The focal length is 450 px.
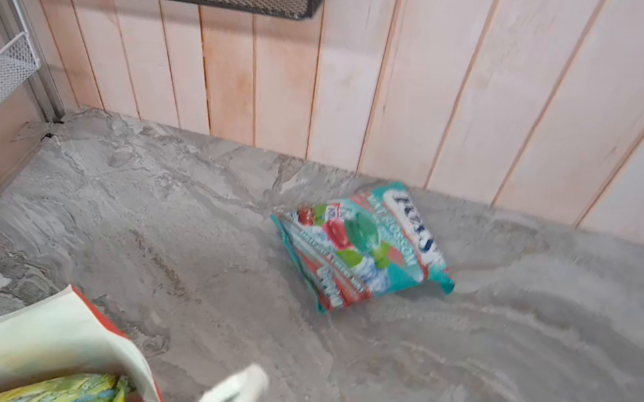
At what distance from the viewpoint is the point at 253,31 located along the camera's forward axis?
0.515 metres

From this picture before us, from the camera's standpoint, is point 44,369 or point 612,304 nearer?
point 44,369

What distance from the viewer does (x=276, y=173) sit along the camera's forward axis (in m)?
0.586

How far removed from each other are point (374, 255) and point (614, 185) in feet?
0.753

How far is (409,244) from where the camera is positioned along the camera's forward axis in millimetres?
483

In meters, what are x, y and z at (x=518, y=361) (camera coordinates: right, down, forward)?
(0.167, 0.138, 0.455)

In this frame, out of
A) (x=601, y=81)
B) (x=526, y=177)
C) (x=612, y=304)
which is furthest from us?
(x=526, y=177)

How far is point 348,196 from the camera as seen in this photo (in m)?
0.535

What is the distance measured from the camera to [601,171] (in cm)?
52.0

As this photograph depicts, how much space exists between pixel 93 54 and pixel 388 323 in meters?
0.507

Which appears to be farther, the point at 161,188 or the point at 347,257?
the point at 161,188

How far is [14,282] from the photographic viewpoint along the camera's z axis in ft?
1.453

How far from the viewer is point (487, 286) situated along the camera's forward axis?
50.5cm

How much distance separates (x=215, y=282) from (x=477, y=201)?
1.012ft

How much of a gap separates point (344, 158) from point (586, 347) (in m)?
0.292

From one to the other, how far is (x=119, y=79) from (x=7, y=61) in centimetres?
17.0

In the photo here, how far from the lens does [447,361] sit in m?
0.446

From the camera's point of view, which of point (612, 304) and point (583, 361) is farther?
point (612, 304)

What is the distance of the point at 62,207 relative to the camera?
20.53 inches

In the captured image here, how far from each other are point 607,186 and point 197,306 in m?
0.410

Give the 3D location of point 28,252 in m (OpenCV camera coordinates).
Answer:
(-0.356, 0.056, 0.472)

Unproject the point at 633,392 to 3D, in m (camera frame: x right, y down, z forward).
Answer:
(0.247, 0.154, 0.449)

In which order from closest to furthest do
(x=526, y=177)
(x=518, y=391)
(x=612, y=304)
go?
(x=518, y=391)
(x=612, y=304)
(x=526, y=177)
